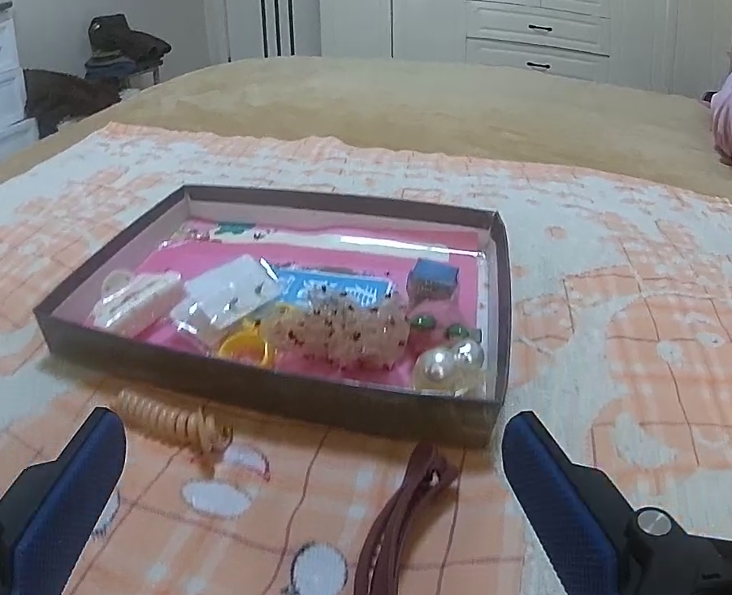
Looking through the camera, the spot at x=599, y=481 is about 3.3 inches away.
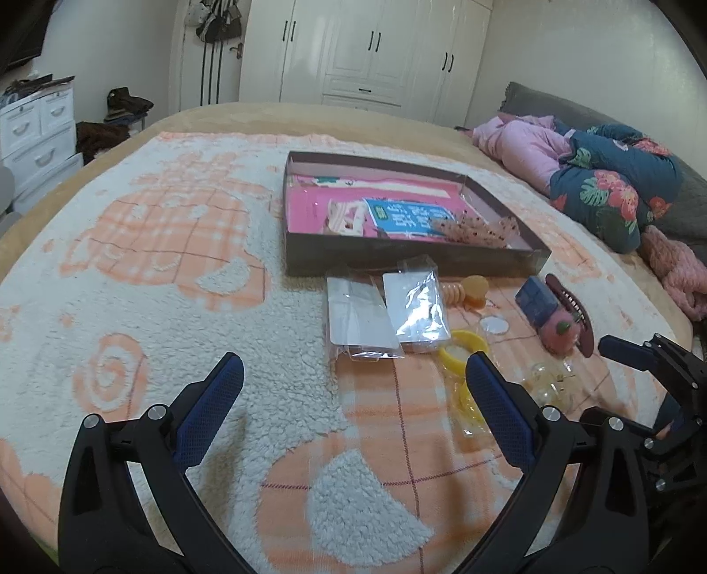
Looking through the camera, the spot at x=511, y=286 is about 10.2 inches away.
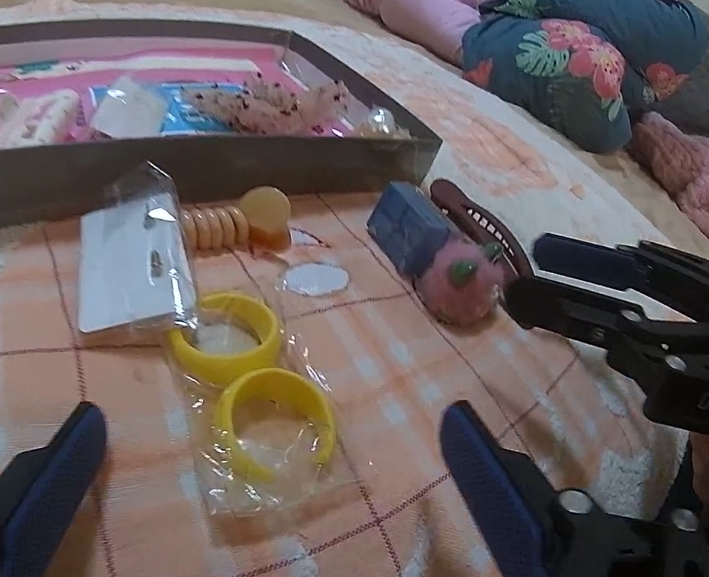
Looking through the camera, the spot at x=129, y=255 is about 5.5 inches away.
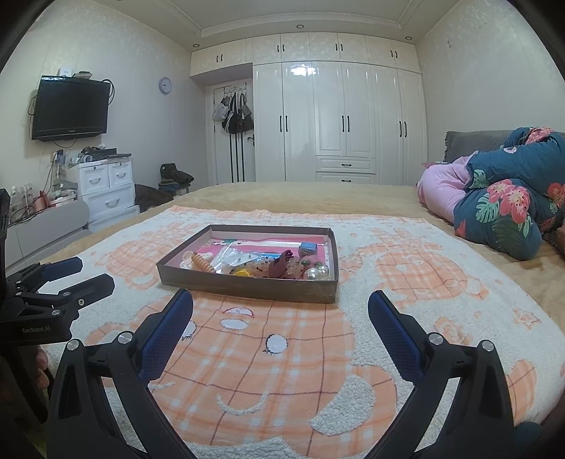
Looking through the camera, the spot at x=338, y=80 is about 87.7 inches away.
